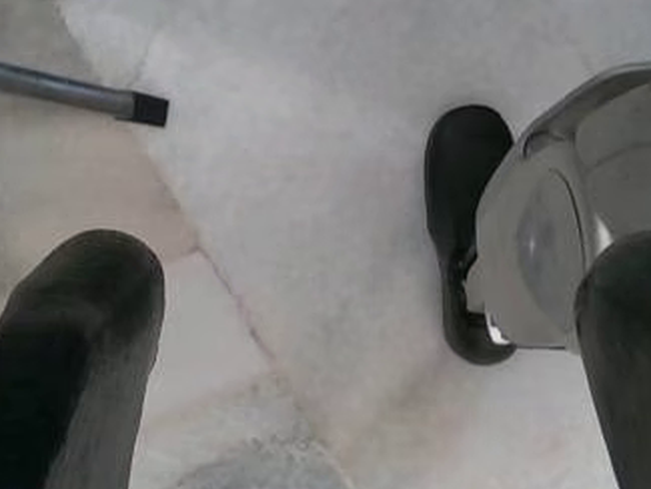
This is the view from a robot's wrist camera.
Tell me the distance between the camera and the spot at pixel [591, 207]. about 23.3 centimeters
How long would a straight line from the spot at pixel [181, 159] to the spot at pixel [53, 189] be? about 9.8 centimeters
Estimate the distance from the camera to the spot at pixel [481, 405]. about 60.3 centimeters
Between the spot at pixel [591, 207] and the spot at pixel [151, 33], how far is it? about 43.0 centimeters
